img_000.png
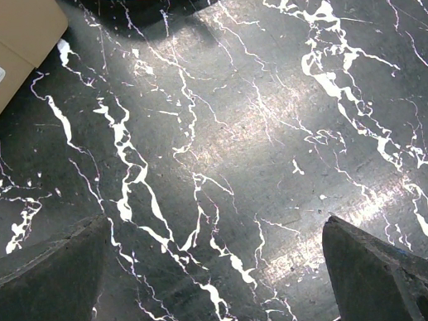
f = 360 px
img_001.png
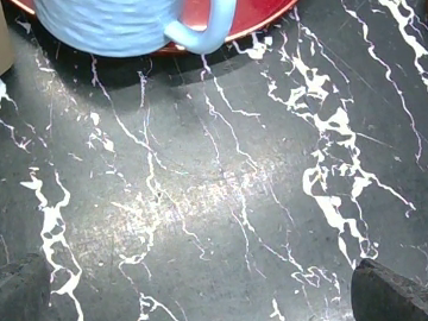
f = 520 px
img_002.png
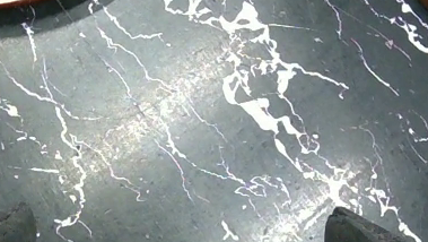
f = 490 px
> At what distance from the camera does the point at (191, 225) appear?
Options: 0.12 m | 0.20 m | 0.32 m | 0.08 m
0.32 m
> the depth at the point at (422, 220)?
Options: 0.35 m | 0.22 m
0.35 m
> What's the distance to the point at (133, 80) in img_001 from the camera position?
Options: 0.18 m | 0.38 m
0.38 m
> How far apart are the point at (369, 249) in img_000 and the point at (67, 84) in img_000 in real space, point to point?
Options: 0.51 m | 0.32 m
0.32 m
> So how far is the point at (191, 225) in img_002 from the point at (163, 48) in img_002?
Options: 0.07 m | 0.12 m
0.12 m
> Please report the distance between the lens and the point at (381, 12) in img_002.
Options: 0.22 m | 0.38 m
0.38 m
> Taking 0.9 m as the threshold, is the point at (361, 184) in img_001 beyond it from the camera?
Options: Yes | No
No
